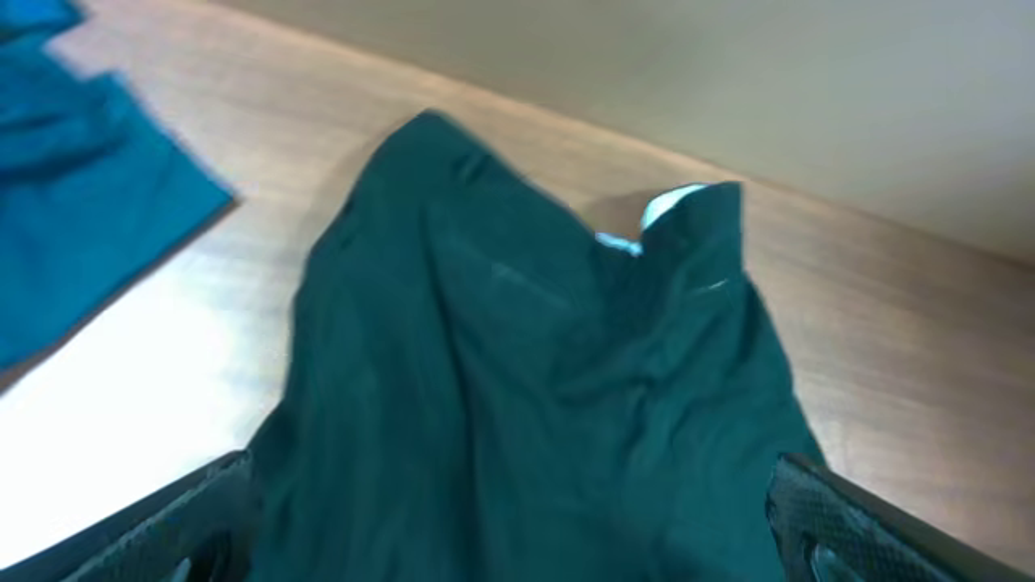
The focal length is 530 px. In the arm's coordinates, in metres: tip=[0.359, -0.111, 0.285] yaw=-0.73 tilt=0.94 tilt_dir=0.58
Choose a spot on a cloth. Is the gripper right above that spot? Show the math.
Cloth: at (529, 427)
Going straight down, the gripper lands at: (369, 519)
Error right in the image ≈ 0.110 m
Error up in the image ≈ 0.068 m
Image right, in the arm's axes = (cos(yaw), sin(yaw)) = (cos(-0.73), sin(-0.73)) = (0.745, -0.667)
Image up, in the arm's axes = (-sin(yaw), cos(yaw)) = (0.667, 0.745)
Move = error right * image right + error up * image up = 0.110 * (0.745, -0.667) + 0.068 * (0.667, 0.745) = (0.127, -0.023) m
Goal = tip + move = (0.359, -0.111) + (0.127, -0.023) = (0.486, -0.134) m
Distance to move = sqrt(0.127^2 + (-0.023)^2) = 0.129 m
Lined up (within 0.02 m)? 0.129 >= 0.02, so no
